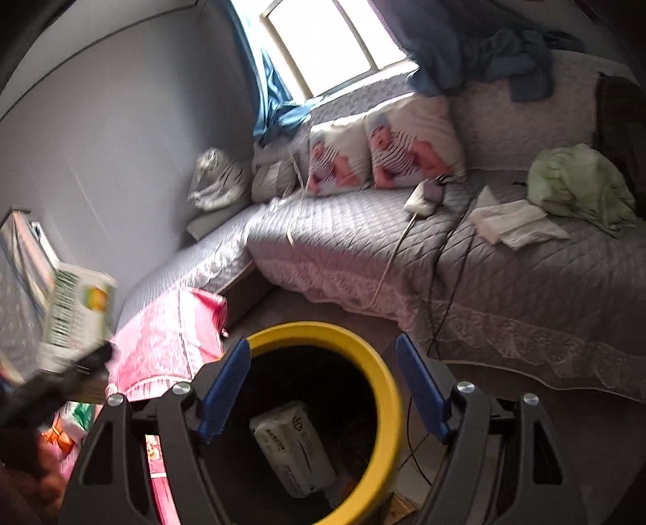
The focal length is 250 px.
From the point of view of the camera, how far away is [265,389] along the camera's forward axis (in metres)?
0.321

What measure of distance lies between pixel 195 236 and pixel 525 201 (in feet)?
6.282

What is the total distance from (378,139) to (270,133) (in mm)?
994

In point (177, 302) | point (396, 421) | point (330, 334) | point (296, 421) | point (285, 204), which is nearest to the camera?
point (396, 421)

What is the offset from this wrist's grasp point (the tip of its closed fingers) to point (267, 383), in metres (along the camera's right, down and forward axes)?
(-0.080, 0.117, 0.191)

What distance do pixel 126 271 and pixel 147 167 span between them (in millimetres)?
877

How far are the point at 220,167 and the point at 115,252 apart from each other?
1.132 meters

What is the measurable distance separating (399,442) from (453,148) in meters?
0.886

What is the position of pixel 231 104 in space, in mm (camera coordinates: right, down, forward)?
(-877, -1631, 1858)

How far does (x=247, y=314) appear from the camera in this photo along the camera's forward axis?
4.545 ft

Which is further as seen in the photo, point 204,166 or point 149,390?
point 204,166

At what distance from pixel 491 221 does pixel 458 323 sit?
23.2 centimetres

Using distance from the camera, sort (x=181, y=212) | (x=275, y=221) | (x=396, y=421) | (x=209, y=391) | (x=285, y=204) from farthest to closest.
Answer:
1. (x=181, y=212)
2. (x=285, y=204)
3. (x=275, y=221)
4. (x=396, y=421)
5. (x=209, y=391)

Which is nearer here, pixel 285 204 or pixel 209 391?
pixel 209 391

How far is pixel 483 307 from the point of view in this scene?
427 mm

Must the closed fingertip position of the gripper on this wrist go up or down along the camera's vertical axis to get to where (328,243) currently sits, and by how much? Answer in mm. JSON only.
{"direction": "up", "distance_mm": 127}

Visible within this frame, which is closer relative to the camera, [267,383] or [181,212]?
[267,383]

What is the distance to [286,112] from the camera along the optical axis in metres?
1.453

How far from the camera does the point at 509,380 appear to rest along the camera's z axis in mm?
439

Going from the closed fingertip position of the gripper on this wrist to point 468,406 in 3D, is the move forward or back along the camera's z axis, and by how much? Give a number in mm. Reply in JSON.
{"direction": "back", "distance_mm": 70}

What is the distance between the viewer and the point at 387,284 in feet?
1.876

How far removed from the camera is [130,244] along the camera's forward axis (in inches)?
62.10

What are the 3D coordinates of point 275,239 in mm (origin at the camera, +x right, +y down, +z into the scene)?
(-189, -139, 961)

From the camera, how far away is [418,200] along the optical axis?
618 millimetres

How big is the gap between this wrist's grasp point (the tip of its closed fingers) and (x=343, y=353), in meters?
0.138

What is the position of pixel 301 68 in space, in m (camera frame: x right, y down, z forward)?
(-0.177, -1.708, 1.521)

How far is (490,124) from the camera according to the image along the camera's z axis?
2.009 ft
